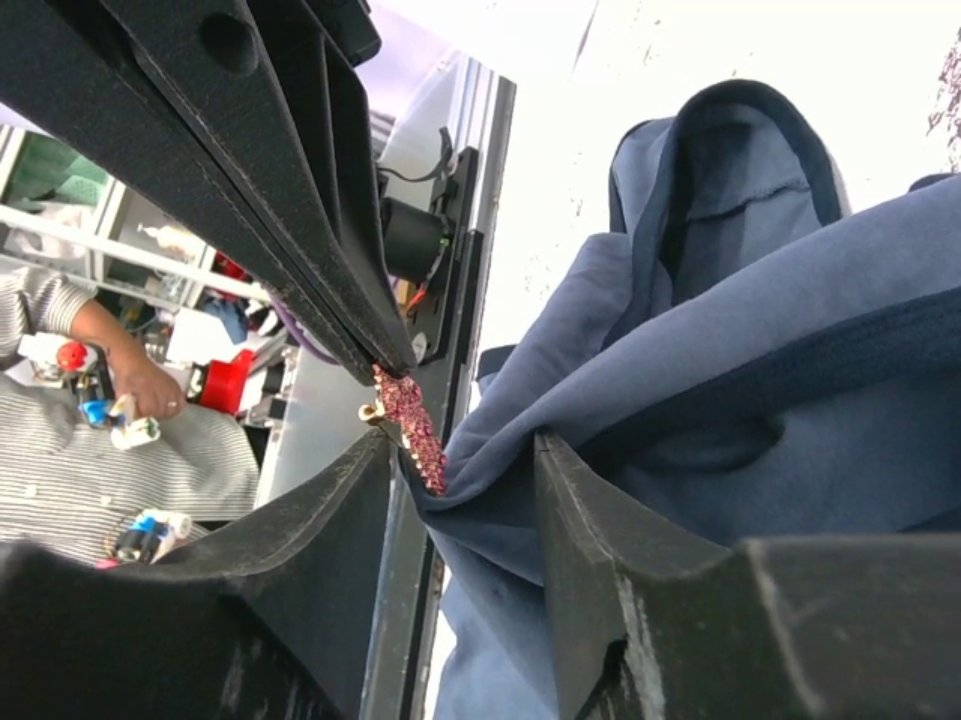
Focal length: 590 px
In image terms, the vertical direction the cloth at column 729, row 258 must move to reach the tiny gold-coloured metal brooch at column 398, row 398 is down.
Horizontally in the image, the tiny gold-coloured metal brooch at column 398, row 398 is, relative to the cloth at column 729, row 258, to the left.
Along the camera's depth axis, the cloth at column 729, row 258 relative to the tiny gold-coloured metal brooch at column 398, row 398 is farther.
